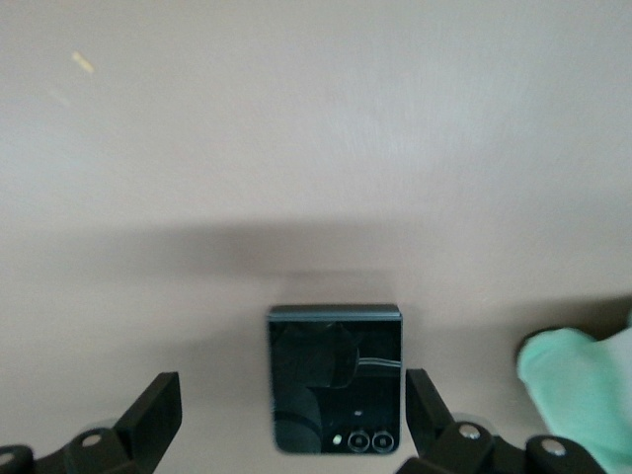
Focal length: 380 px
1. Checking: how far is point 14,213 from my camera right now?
Point 14,213 sits about 8.4 inches away.
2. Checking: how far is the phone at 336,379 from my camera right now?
The phone at 336,379 sits about 7.7 inches away.
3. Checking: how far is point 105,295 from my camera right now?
Point 105,295 sits about 8.5 inches away.
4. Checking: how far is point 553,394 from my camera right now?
Point 553,394 sits about 6.7 inches away.
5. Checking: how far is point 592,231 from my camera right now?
Point 592,231 sits about 7.8 inches away.
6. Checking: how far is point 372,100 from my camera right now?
Point 372,100 sits about 7.6 inches away.
